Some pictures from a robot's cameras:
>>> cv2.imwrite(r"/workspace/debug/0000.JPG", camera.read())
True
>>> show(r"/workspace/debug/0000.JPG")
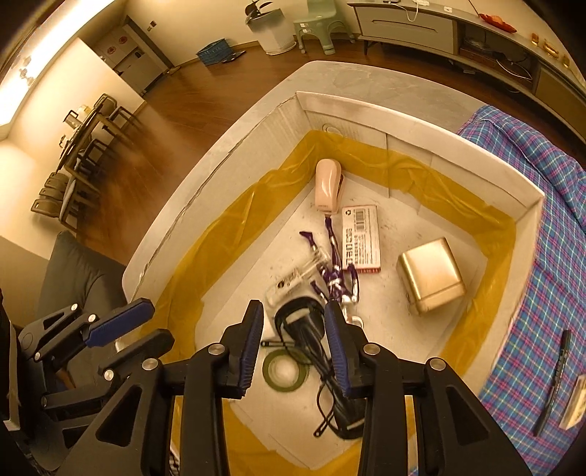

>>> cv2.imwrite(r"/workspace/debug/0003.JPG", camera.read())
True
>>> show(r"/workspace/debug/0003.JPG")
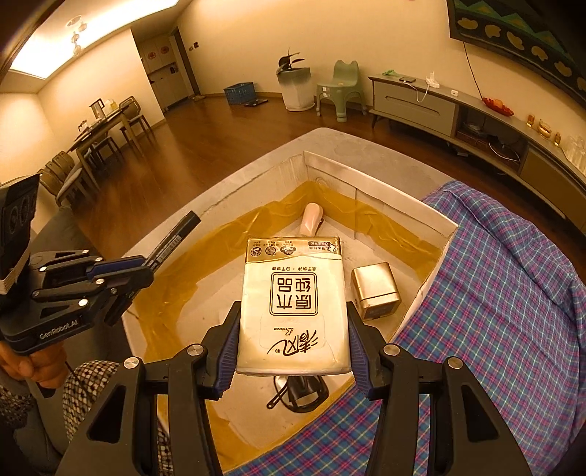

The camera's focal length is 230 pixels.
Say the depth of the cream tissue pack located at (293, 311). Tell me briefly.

Roughly 4.1 in from the viewpoint.

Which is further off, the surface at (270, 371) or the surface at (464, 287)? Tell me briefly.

The surface at (464, 287) is further away.

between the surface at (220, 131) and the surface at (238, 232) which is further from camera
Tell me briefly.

The surface at (220, 131) lies farther out.

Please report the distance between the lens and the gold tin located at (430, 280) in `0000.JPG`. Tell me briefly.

Looks like 5.9 in.

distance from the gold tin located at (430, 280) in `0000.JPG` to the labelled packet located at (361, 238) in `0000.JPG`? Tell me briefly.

It comes to 3.3 in.

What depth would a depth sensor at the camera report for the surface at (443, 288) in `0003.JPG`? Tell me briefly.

Its depth is about 10.1 in.

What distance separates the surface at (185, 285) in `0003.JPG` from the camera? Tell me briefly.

Estimated at 10.8 in.

